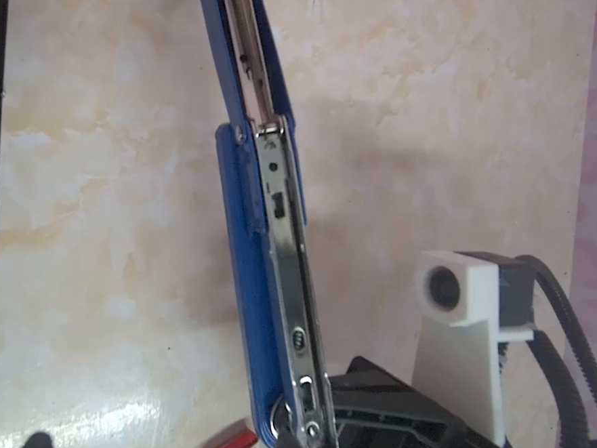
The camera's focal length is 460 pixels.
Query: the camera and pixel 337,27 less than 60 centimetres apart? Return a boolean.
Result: true
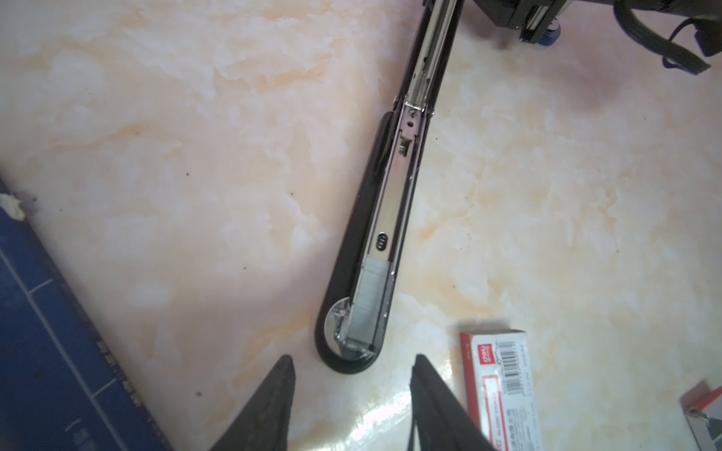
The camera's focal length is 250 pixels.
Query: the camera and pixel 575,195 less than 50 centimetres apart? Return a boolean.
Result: true
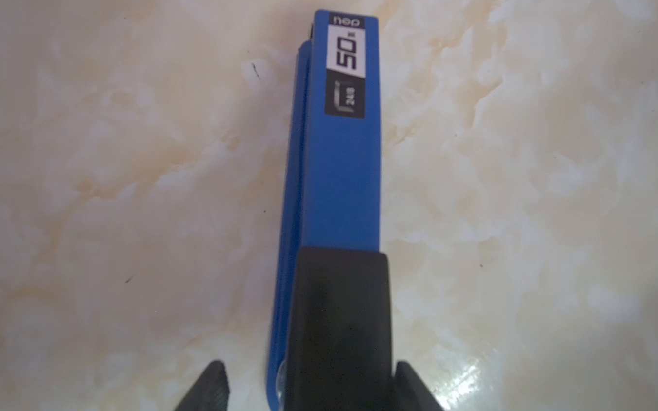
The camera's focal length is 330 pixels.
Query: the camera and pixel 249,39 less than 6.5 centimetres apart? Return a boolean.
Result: false
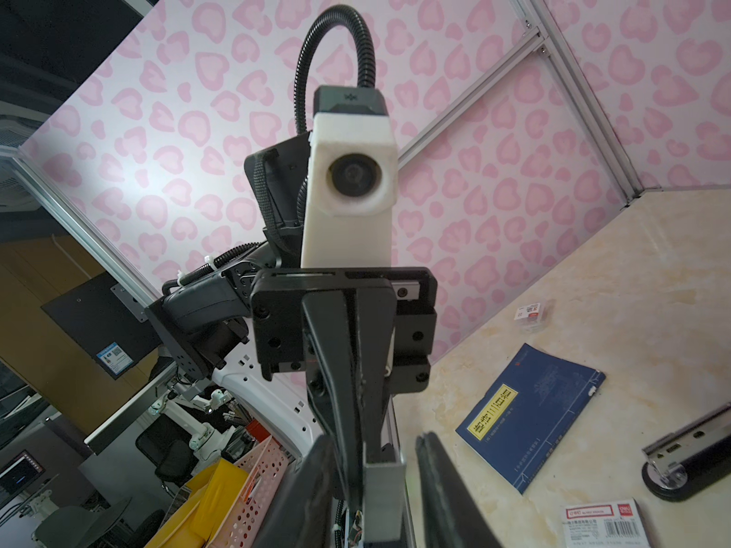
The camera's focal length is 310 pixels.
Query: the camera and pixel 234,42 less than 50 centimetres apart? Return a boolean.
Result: false
